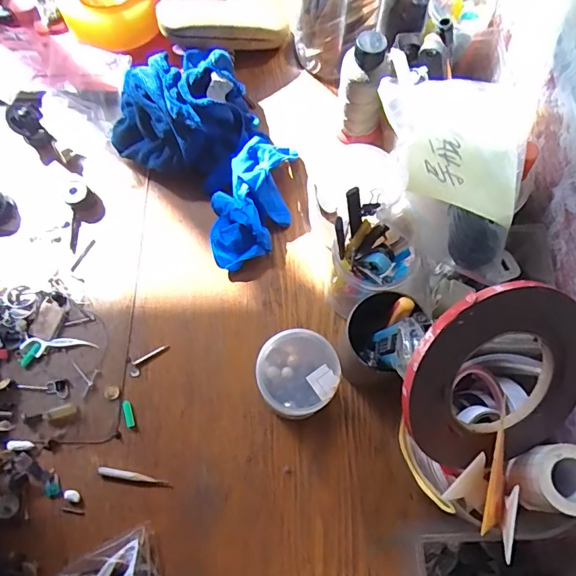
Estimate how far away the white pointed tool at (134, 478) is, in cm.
44.1
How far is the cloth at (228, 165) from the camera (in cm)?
51.0
